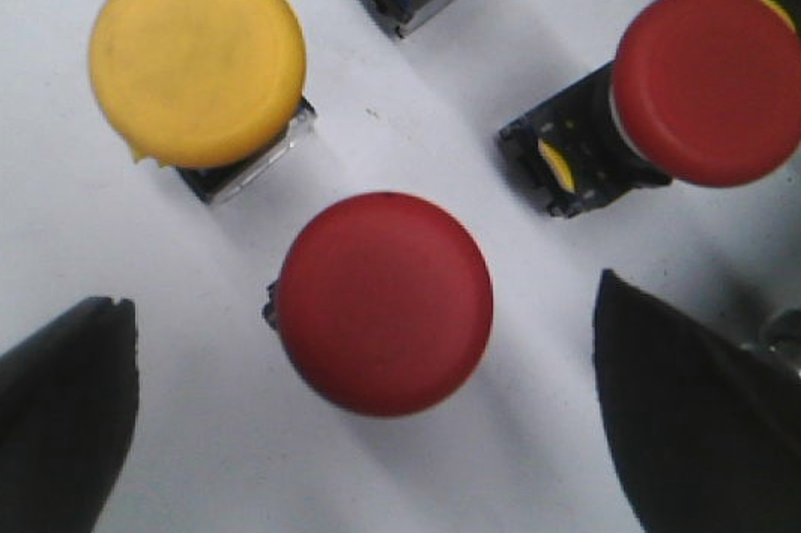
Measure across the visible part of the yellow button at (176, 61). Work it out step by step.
True size ~ 3.7 cm
Edges: (90, 61), (304, 61)
Size in the image = 304 - 90 = 214 px
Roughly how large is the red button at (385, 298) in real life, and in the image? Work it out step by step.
True size ~ 3.8 cm
Edges: (349, 409), (419, 199)
Size in the image = sqrt((419 - 349)**2 + (409 - 199)**2) = 221 px
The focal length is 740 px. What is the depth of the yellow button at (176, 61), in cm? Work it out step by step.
Distance = focal length * true size / size in the image = 740 * 3.7 / 214 = 12.8 cm
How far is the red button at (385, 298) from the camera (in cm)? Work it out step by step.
Distance = focal length * true size / size in the image = 740 * 3.8 / 221 = 12.7 cm
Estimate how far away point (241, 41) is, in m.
0.130
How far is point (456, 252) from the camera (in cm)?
13.1
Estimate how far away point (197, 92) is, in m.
0.128
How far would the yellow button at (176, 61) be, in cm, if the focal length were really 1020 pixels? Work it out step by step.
Distance = focal length * true size / size in the image = 1020 * 3.7 / 214 = 17.6 cm
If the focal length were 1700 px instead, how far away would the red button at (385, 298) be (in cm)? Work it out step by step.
Distance = focal length * true size / size in the image = 1700 * 3.8 / 221 = 29.2 cm
